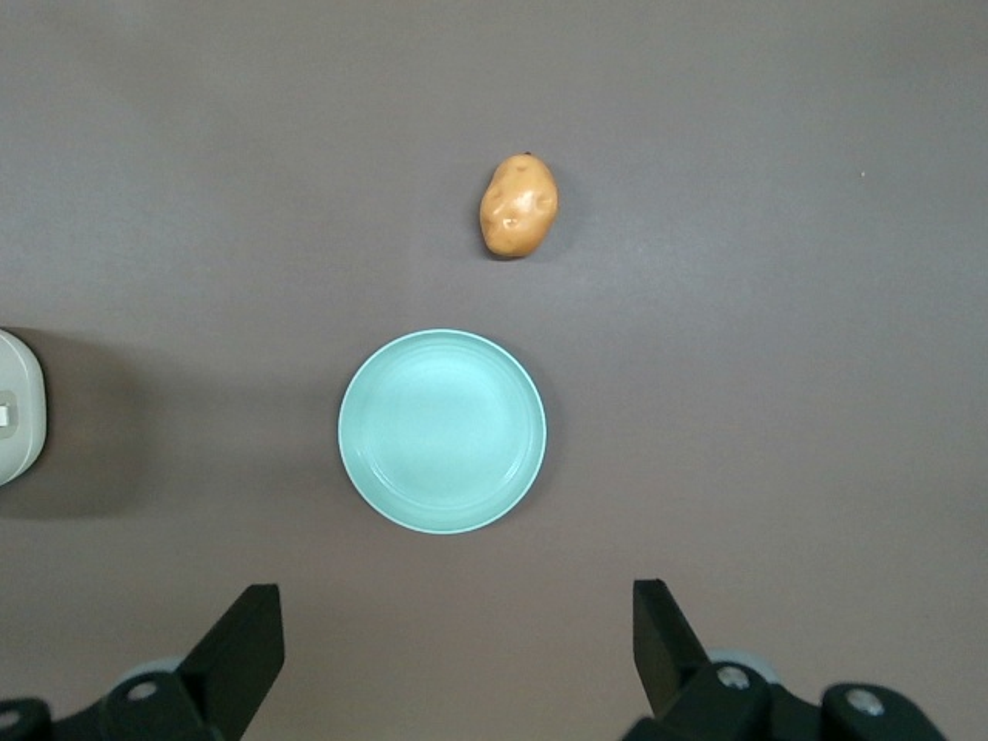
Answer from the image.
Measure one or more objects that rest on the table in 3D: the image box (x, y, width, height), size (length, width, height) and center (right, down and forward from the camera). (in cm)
- turquoise plate: [338, 329, 208, 205], [19.3, 19.2, 1.9], [-5.0, 6.0, 58.2] cm

